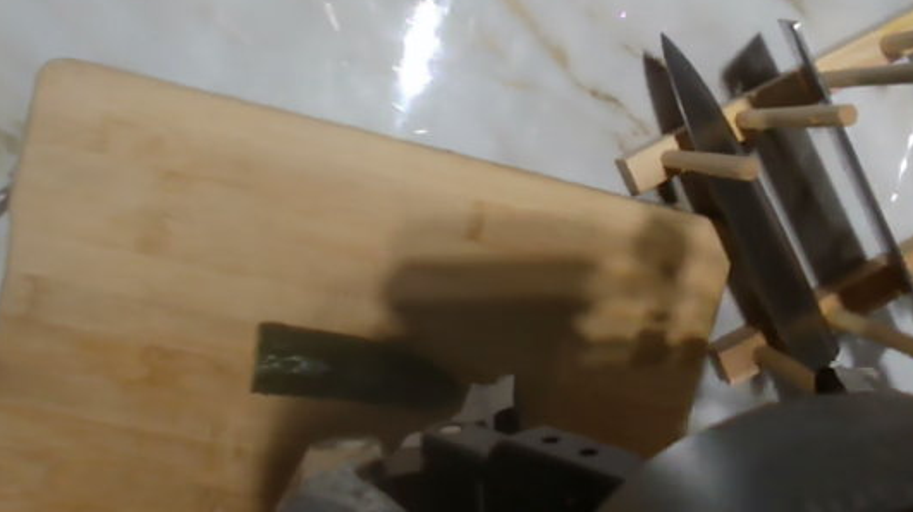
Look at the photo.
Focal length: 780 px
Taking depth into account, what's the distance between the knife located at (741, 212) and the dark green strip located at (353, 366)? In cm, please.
19.6
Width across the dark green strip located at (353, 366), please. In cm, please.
2.9
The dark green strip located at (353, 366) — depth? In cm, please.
35.0
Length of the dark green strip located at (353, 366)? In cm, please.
9.1
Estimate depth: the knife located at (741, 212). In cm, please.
37.6
